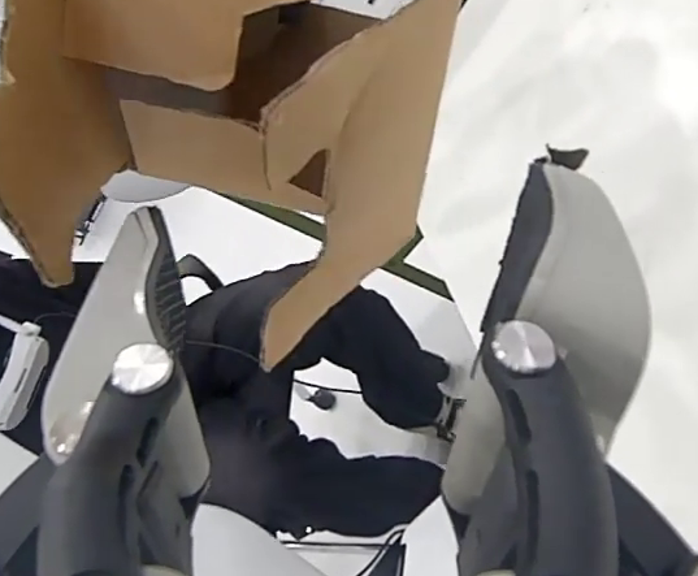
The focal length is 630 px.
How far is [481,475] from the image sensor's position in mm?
93

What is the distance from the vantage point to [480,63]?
2.019ft

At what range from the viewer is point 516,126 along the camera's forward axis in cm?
53.3

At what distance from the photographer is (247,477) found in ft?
3.04

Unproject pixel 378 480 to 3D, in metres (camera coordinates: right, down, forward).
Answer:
(0.036, 0.314, 1.050)

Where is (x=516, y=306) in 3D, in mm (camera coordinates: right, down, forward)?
(24, 3, 96)

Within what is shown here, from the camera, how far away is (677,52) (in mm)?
398

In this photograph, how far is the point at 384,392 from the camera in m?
1.11

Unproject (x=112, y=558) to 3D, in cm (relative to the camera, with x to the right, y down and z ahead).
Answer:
(-2.5, 2.8, 6.7)

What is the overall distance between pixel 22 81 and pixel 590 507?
4.48 inches

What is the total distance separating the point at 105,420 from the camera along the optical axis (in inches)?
3.18

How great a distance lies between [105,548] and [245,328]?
0.95 meters

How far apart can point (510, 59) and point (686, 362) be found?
344mm

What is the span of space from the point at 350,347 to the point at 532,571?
96.5 centimetres

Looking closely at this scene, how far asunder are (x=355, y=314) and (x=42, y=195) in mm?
895

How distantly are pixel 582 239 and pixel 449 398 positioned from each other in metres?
1.19

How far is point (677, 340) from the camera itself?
1.144 ft

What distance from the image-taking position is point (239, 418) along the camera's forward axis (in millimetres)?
971
